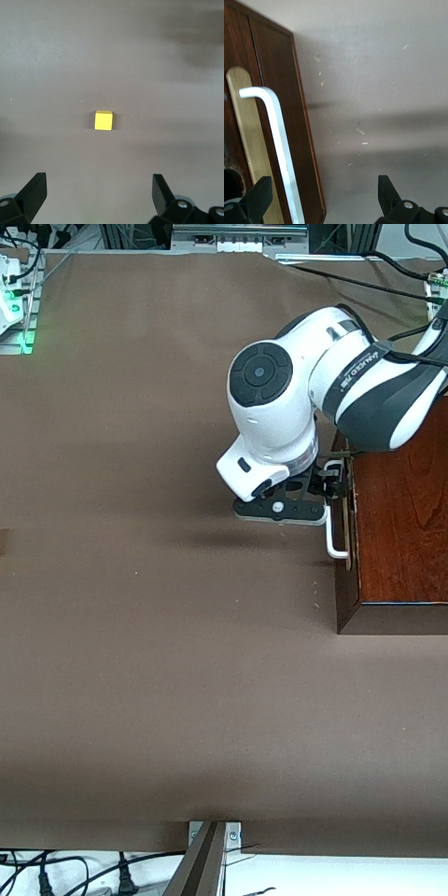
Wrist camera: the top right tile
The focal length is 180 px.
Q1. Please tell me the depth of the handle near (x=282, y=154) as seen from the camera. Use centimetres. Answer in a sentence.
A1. Along the camera's viewing axis, the handle near (x=282, y=154) is 17.2cm out.

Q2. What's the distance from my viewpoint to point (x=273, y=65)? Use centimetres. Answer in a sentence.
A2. By my estimate, point (x=273, y=65) is 23.9cm from the camera.

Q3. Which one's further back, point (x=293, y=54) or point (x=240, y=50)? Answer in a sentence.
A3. Comparing point (x=293, y=54) with point (x=240, y=50), the object at greater depth is point (x=293, y=54).

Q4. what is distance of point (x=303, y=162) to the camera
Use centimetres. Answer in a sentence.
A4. The picture puts point (x=303, y=162) at a depth of 28.5cm.

